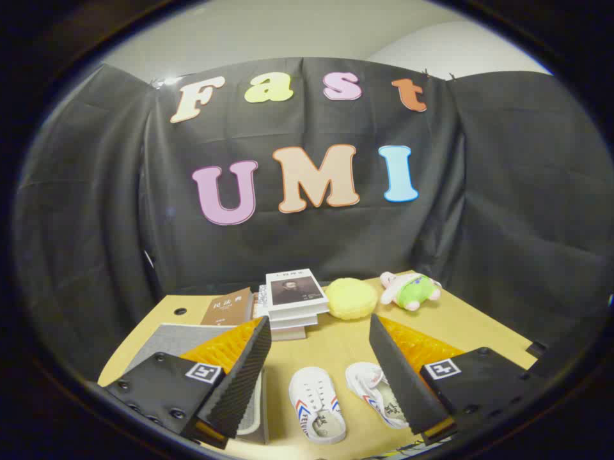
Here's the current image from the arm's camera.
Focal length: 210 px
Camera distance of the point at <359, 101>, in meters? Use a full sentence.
In camera coordinates, the point at <359, 101> has a depth of 0.838 m.
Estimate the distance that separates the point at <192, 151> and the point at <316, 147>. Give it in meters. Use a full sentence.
The Euclidean distance from the point at <192, 151> to the point at <316, 147> measures 0.593 m.
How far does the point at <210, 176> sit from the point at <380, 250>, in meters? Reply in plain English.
Straight-line distance, the point at <380, 250> to the point at <210, 176>: 0.916 m.
